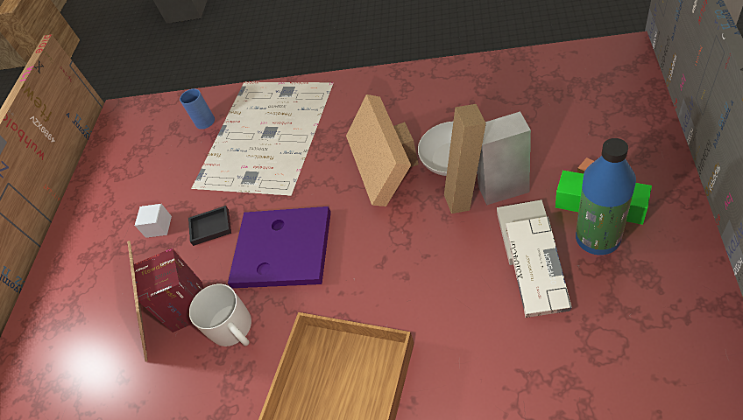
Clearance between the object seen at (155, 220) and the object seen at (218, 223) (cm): 4.2
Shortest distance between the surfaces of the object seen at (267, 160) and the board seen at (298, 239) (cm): 4.3
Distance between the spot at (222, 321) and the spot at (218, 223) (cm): 20.0
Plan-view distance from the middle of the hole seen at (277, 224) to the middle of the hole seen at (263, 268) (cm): 8.7
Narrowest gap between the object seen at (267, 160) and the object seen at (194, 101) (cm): 2.4
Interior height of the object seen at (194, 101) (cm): 6.9
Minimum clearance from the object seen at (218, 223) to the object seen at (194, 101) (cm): 23.7
